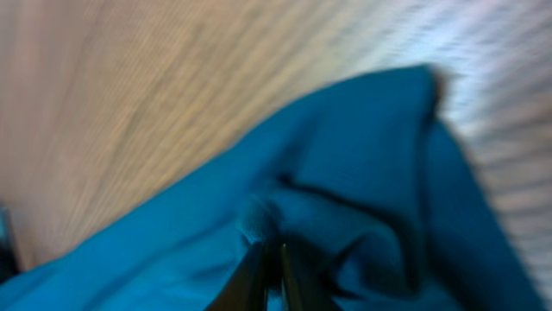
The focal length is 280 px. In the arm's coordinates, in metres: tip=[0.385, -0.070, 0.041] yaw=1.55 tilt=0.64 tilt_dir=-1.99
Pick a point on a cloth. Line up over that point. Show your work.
Cloth: pixel (346, 178)
Where the gripper would land: (333, 210)
Error right in the image ≈ 0.009 m
Error up in the image ≈ 0.019 m
Image right, in the arm's axes = (cos(yaw), sin(yaw)) = (cos(1.55), sin(1.55)) = (0.021, 1.000)
Image up, in the arm's axes = (-sin(yaw), cos(yaw)) = (-1.000, 0.021)
Move = error right × image right + error up × image up = 0.009 × (0.021, 1.000) + 0.019 × (-1.000, 0.021) = (-0.019, 0.009) m
Goal = tip + move = (0.385, -0.070) + (-0.019, 0.009) = (0.366, -0.061) m
Distance to move = √((-0.019)² + 0.009²) = 0.021 m
Already lined up (within 0.02 m)? 0.021 ≥ 0.02, so no
